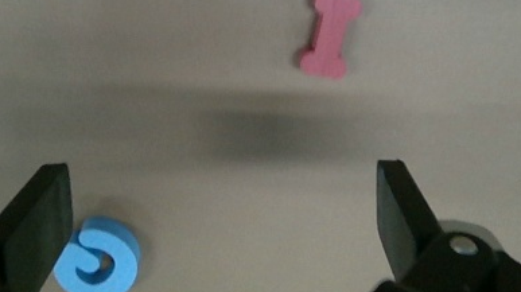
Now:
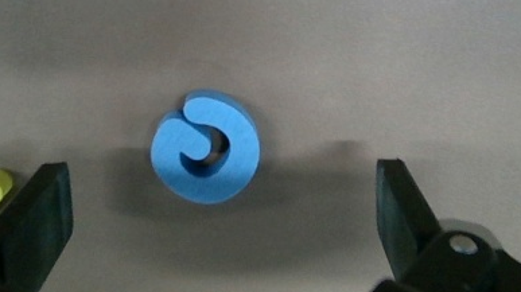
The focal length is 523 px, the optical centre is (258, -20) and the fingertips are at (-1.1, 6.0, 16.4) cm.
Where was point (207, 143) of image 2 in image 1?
[97, 261]
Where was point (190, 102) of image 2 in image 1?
[84, 232]
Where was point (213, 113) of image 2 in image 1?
[102, 241]
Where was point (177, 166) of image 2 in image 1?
[73, 277]
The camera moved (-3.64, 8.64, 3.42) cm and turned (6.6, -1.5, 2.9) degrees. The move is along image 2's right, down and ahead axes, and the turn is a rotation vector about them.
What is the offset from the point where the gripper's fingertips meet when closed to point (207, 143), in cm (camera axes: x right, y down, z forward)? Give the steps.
Match in image 1: (97, 261)
Lens distortion: small
Corrected for the turn = (97, 261) rotated by (-6.6, 1.5, -2.9) degrees = (118, 350)
Shift in y = 350 - 143 = 207 px
Pixels from centre = 350 - (-20) = 370 px
Depth = (focal length × move down - pixels from centre × move ahead) / shift = (523 × 8.64 - 370 × 3.42) / 207 = (4518.72 - 1265.4) / 207 = 3253.32 / 207 = 15.7 cm
Right of the camera = (x - centre x) × depth / focal length = (207 - 258) × 15.7 / 523 = -1.5 cm
Down from the camera = (y - centre y) × depth / focal length = (143 - (-20)) × 15.7 / 523 = 4.9 cm
Offset = (right, down, depth) - fingertips = (-1.5, 4.9, 15.7) - (-1.1, 6.0, 16.4) = (-0.4, -1.1, -0.7) cm
Between the fingers? maybe
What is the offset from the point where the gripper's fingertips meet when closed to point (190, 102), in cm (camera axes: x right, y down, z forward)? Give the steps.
Match in image 1: (84, 232)
Lens distortion: small
Corrected for the turn = (84, 232) rotated by (-6.6, 1.5, -2.9) degrees = (103, 317)
Shift in y = 317 - 102 = 215 px
Pixels from centre = 317 - (-20) = 337 px
Depth = (focal length × move down - pixels from centre × move ahead) / shift = (523 × 8.64 - 337 × 3.42) / 215 = (4518.72 - 1152.54) / 215 = 3366.18 / 215 = 15.7 cm
Right of the camera = (x - centre x) × depth / focal length = (190 - 258) × 15.7 / 523 = -2.0 cm
Down from the camera = (y - centre y) × depth / focal length = (102 - (-20)) × 15.7 / 523 = 3.7 cm
Offset = (right, down, depth) - fingertips = (-2.0, 3.7, 15.7) - (-1.1, 6.0, 16.4) = (-0.9, -2.3, -0.7) cm
Between the fingers? no
